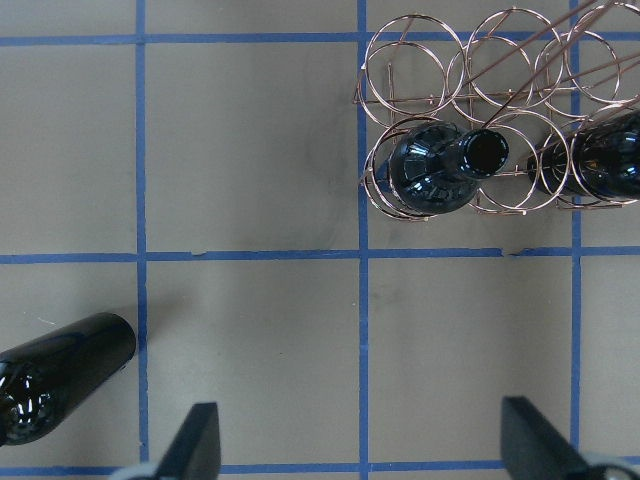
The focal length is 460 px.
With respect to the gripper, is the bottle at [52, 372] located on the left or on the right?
left
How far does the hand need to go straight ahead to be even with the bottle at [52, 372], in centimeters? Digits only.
18.6
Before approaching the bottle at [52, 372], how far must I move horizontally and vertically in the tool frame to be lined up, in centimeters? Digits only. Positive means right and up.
-21.7, -5.9
